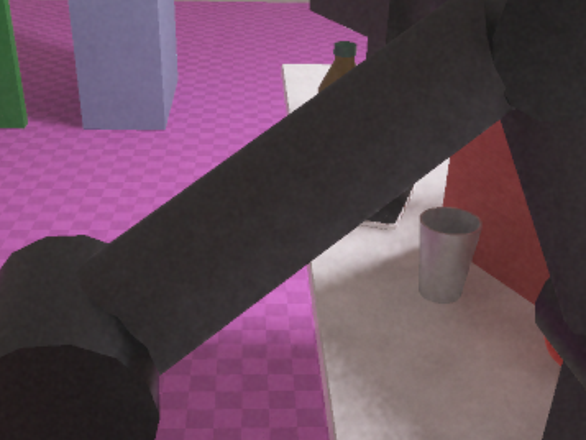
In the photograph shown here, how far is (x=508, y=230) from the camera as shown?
0.843 m

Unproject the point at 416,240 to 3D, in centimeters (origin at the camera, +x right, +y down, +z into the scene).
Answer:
(15.3, 2.6, 95.1)

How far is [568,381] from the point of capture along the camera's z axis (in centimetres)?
46.4

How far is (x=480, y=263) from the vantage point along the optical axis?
2.933 ft

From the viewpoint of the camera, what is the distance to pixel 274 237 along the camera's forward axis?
0.300 meters

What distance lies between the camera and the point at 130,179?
262.6 cm

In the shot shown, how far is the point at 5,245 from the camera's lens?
2197 mm

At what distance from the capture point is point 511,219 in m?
0.835

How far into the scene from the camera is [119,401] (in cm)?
27.2

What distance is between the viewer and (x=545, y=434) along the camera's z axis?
0.498 metres

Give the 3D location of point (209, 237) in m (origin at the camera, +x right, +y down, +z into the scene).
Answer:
(-0.032, 0.007, 0.294)

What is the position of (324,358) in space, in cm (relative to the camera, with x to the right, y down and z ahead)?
(3.0, 13.5, 73.3)
